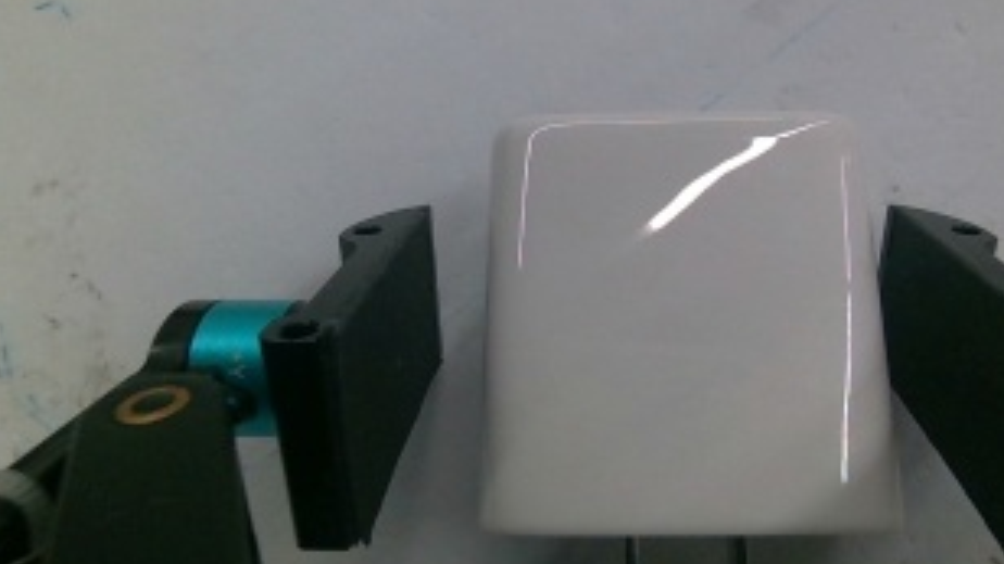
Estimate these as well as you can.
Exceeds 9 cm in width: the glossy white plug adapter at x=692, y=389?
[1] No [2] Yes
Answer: 1
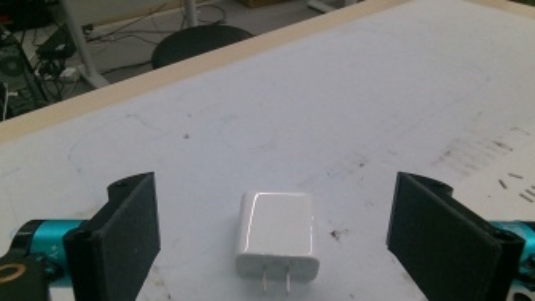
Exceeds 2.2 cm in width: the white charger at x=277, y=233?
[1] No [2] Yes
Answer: 2
